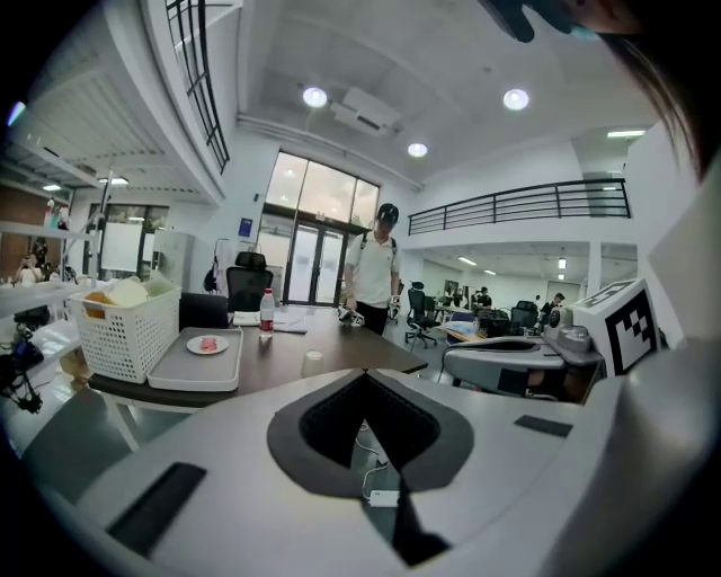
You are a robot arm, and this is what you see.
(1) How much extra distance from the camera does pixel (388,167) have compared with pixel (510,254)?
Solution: 1.09 m
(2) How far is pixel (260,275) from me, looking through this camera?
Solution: 1.72 m
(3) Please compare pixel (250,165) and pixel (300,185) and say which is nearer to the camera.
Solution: Pixel (250,165)
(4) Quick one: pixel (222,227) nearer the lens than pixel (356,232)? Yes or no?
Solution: Yes
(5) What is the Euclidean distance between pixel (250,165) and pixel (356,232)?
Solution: 3.46 m
